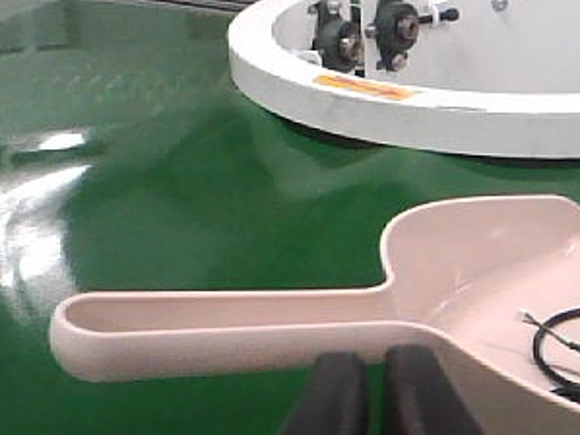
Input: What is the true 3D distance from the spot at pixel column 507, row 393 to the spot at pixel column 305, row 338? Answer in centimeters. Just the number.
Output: 6.8
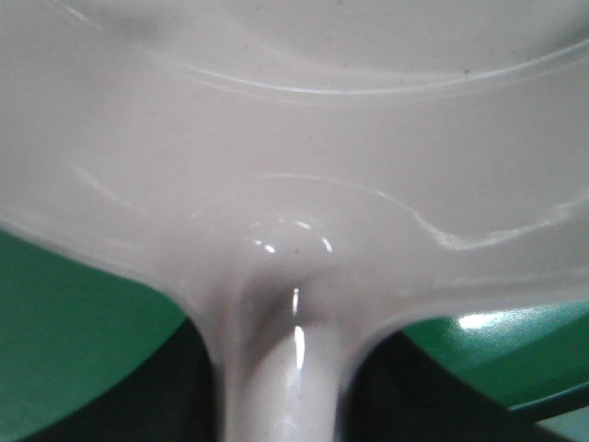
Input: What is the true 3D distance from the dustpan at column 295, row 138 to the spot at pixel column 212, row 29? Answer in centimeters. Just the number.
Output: 3.3
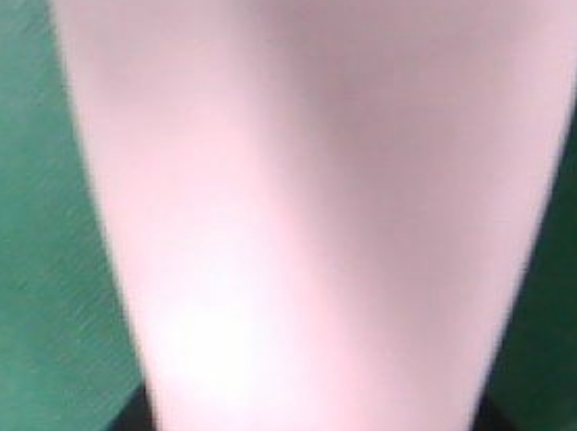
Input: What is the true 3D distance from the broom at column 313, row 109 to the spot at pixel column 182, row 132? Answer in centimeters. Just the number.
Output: 1.1
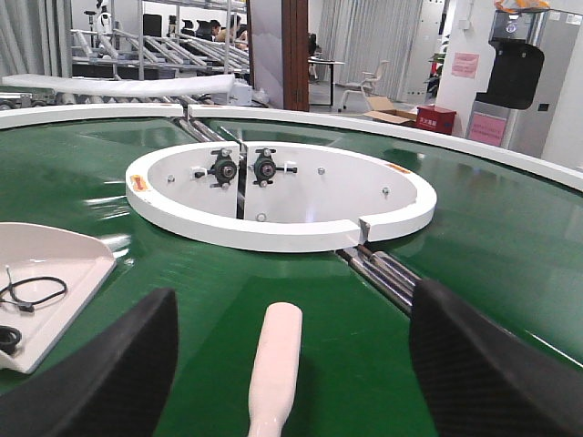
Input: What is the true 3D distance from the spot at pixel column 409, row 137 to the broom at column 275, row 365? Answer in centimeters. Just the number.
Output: 139.9
